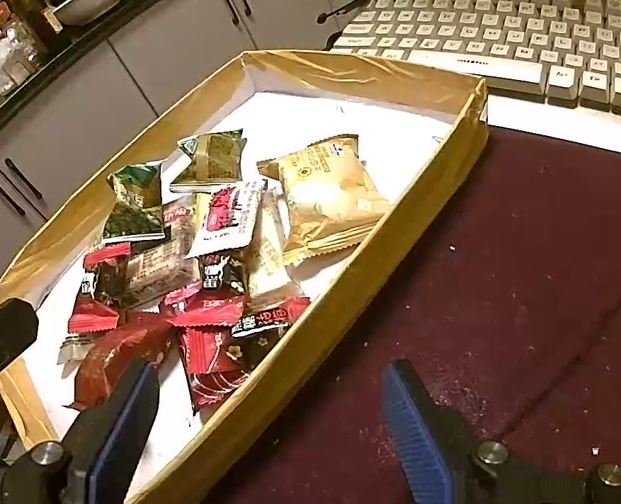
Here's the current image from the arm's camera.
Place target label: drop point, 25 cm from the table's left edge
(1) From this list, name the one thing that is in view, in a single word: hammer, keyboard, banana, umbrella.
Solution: keyboard
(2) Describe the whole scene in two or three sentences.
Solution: A shallow box with tan edges and a white base sits on a dark red surface, holding a pile of small wrapped packets in red, green, gold and other colours. A pale keyboard is at the top right, and grey cupboards are in the background. Dark gripper parts show along the lower and left edges.
(3) I'd like the distance from the camera to the snack tray near x=346, y=284. Round it.
Solution: 7 inches
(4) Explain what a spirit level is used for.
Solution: A spirit level is used to check whether a surface is perfectly horizontal or vertical.
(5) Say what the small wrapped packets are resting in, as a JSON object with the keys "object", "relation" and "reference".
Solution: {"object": "small wrapped packets", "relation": "in", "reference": "shallow tray"}
(6) Camera-to-spot at x=423, y=72 range? Round it.
Solution: 10 inches
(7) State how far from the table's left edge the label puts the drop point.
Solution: The label puts the drop point 25 cm from the table's left edge.
